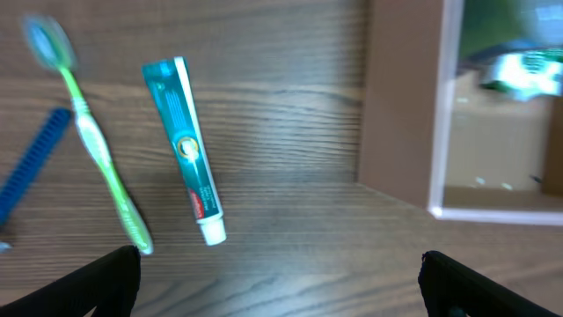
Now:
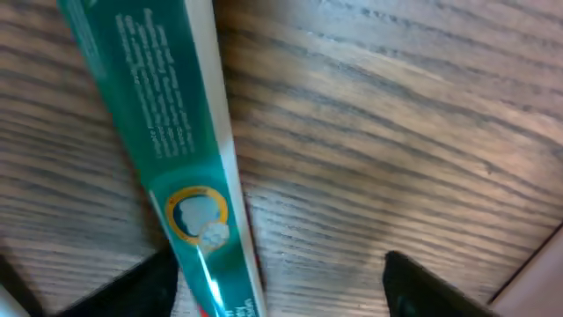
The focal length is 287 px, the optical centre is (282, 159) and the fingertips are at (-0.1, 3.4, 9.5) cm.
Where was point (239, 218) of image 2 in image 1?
[202, 150]
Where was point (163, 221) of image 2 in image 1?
[176, 149]
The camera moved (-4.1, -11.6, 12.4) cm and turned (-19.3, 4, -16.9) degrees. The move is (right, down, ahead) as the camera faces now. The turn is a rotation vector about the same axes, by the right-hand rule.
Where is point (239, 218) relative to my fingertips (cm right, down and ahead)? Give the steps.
In image 1: (202, 150)
Lens distortion: small
Without the rotation = (202, 150) rotated by (19.3, -4, 16.9) degrees = (194, 19)
Shift in y = 19 - 218 = -199 px
Pixels from centre = 19 - 159 = -140 px
Depth = (focal length * move down - pixels from centre * move ahead) / shift = (287 * (-11.6) - (-140) * 12.4) / (-199) = (-3329.2 - (-1736)) / (-199) = -1593.2 / (-199) = 8.0 cm
Right of the camera = (x - centre x) * depth / focal length = (239 - 282) * 8.0 / 287 = -1.2 cm
Down from the camera = (y - centre y) * depth / focal length = (218 - 159) * 8.0 / 287 = 1.6 cm
Offset = (right, down, depth) - fingertips = (-1.2, 1.6, 8.0) - (-0.1, 3.4, 9.5) = (-1.1, -1.8, -1.5) cm
Is that point where the fingertips would close? no
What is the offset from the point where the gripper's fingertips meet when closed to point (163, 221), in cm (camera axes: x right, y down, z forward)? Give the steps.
In image 1: (176, 149)
Lens distortion: small
Without the rotation = (176, 149) rotated by (19.3, -4, 16.9) degrees = (165, 8)
Shift in y = 8 - 221 = -213 px
Pixels from centre = 8 - 159 = -151 px
Depth = (focal length * move down - pixels from centre * move ahead) / shift = (287 * (-11.6) - (-151) * 12.4) / (-213) = (-3329.2 - (-1872.4)) / (-213) = -1456.8 / (-213) = 6.8 cm
Right of the camera = (x - centre x) * depth / focal length = (163 - 282) * 6.8 / 287 = -2.8 cm
Down from the camera = (y - centre y) * depth / focal length = (221 - 159) * 6.8 / 287 = 1.5 cm
Offset = (right, down, depth) - fingertips = (-2.8, 1.5, 6.8) - (-0.1, 3.4, 9.5) = (-2.7, -1.9, -2.7) cm
Is that point where the fingertips would close? no
